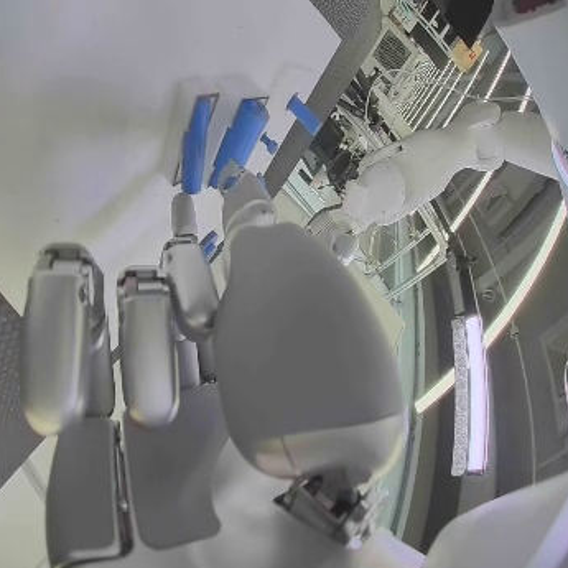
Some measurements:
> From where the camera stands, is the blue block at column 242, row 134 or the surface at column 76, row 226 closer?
the surface at column 76, row 226
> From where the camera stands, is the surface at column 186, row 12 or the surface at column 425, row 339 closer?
the surface at column 186, row 12
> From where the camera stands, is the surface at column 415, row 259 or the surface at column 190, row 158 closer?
the surface at column 190, row 158
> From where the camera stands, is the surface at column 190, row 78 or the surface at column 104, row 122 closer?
the surface at column 104, row 122
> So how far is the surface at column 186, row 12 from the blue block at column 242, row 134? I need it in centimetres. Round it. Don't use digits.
eight centimetres
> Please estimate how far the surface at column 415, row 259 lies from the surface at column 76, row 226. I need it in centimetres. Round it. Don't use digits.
three hundred fifty-five centimetres
